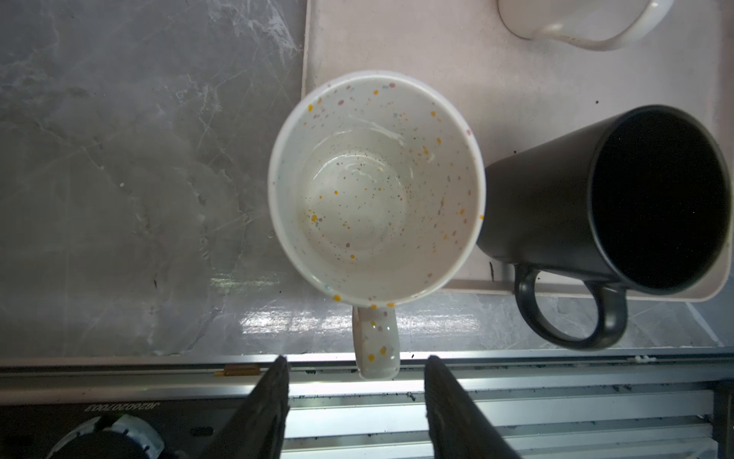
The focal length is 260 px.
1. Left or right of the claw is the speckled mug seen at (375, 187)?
Right
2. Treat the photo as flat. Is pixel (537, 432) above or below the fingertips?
Below
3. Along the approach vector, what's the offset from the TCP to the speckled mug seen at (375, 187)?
0.124 m
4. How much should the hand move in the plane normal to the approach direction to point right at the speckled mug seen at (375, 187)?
0.016 m to the right, then 0.025 m up
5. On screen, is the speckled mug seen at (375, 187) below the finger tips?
No
